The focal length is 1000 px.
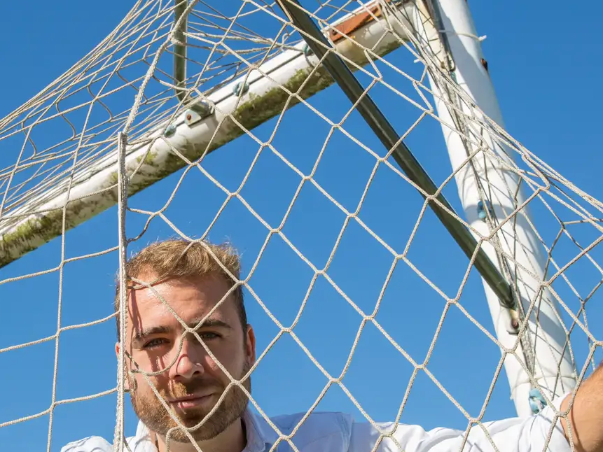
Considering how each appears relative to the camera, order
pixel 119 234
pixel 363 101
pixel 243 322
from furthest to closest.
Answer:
1. pixel 363 101
2. pixel 243 322
3. pixel 119 234

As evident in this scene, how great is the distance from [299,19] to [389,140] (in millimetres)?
525

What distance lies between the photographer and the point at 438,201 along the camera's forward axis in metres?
2.70

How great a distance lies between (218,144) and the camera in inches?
128

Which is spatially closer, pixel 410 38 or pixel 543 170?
pixel 543 170

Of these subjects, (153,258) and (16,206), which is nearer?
(153,258)

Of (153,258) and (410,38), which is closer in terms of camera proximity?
(153,258)

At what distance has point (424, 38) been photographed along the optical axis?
357 centimetres

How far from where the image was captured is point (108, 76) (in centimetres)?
327

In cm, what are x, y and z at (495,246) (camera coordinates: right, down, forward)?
(48, 5, 257)

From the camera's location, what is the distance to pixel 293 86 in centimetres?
320

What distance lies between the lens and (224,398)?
2.24 meters

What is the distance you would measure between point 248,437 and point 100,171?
1.06 meters

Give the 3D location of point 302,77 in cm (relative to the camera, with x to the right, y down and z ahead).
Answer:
(0, -47, 317)

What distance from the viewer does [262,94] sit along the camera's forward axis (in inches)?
129

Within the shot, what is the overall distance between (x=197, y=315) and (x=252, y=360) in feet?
1.11

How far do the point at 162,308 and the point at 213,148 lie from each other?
3.36ft

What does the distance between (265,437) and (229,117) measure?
905 millimetres

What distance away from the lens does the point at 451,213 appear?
2.61m

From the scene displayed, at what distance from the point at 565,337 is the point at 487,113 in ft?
2.55

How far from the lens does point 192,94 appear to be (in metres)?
3.21

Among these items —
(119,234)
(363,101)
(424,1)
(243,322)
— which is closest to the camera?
(119,234)

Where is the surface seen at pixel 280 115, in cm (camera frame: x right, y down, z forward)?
(-7, -37, 329)
